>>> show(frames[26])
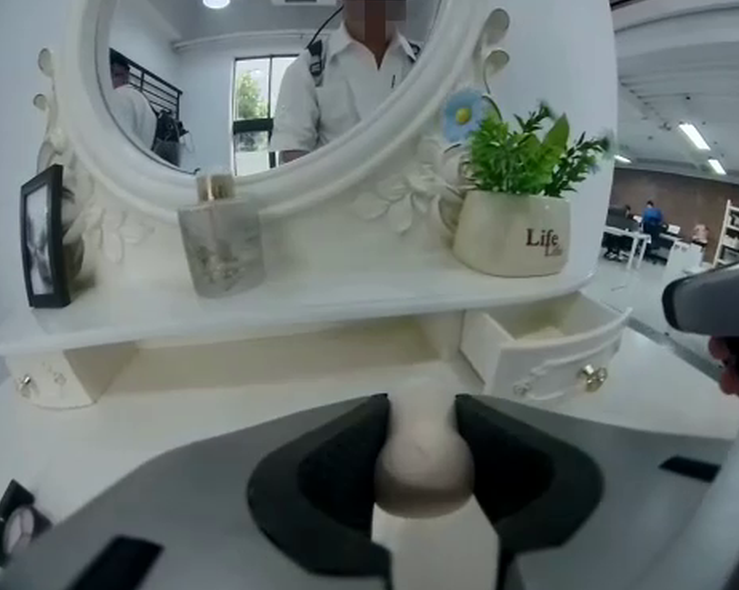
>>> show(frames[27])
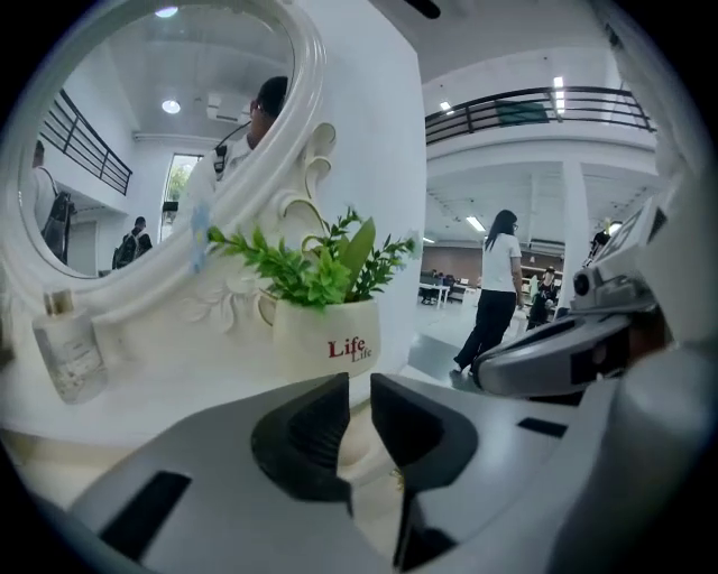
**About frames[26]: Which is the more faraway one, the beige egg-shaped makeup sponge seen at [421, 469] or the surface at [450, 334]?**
the surface at [450, 334]

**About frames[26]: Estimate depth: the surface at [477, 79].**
~20.0 cm

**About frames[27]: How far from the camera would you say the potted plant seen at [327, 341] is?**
~14.2 cm

